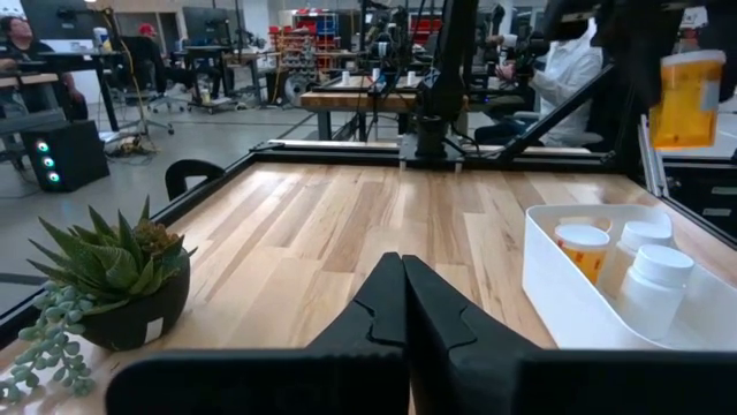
If the bottle near (x=653, y=286) were pushed to the left in the image, would it end up nearer the photo's centre?
A) yes
B) no
A) yes
Would turning the camera right swing it toward or away from the white cap near (x=663, y=265)?
A) toward
B) away from
A) toward
Suppose two grippers wait at opposite side edges of the image. Which one, right or left, has the longer reach to the white cap near (x=663, y=265)?
A) right
B) left
B) left
If the gripper pushed the plant sideways away from itself, which way would the plant slide, right or left, from the camera's view?
A) right
B) left
B) left
If a robot correctly reported which side of the bottle near (x=653, y=286) the plant is on, what did it report, left or right?
A) right
B) left
B) left
